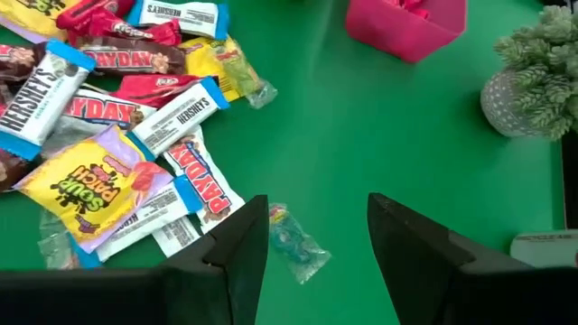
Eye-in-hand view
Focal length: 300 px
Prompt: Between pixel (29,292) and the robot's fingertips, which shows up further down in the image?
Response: Pixel (29,292)

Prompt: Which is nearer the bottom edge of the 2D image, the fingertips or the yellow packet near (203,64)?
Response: The fingertips

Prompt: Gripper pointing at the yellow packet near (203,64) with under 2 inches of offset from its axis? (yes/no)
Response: No

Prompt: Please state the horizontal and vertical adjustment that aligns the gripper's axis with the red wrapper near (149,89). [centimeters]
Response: 13.3 centimeters left / 2.4 centimeters up

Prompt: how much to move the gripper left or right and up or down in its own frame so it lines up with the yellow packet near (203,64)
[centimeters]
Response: 9.4 centimeters left / 4.3 centimeters up

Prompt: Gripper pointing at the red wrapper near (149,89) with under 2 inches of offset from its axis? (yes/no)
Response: No

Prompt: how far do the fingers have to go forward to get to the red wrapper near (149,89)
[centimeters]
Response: 16.6 centimeters

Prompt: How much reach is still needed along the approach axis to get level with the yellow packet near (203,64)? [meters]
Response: 0.207 meters

